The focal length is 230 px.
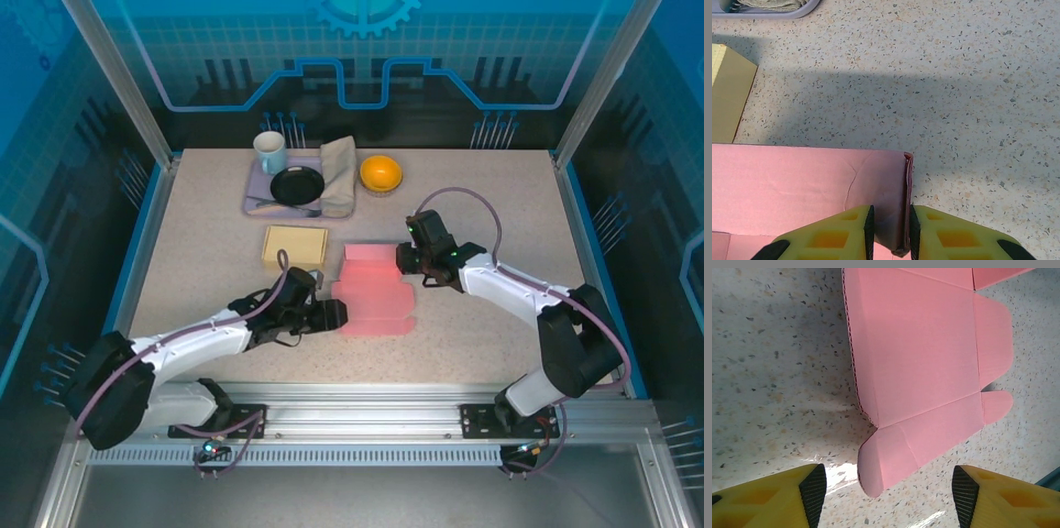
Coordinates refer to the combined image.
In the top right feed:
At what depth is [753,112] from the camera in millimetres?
240

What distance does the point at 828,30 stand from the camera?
239 mm

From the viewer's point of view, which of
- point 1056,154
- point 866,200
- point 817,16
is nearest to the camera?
point 866,200

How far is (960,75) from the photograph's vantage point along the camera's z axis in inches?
7.68

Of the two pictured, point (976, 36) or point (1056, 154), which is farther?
point (976, 36)

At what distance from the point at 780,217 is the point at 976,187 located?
0.139 meters

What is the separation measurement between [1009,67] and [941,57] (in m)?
0.057

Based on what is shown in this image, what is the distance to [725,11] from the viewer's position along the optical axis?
269mm

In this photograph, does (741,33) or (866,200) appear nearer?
(866,200)

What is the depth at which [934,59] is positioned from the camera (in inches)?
8.02

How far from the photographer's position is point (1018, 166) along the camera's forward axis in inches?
6.68

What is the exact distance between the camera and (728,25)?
27.7 centimetres

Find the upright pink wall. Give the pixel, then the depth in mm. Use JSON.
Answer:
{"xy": [790, 178], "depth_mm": 103}

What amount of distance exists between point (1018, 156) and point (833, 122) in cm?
16.0

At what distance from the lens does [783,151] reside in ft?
0.348

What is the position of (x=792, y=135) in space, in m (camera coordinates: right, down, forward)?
(-0.093, 0.006, 0.223)

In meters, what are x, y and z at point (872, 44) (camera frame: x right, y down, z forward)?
(-0.013, -0.084, 0.223)

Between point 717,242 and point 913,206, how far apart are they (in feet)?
0.659
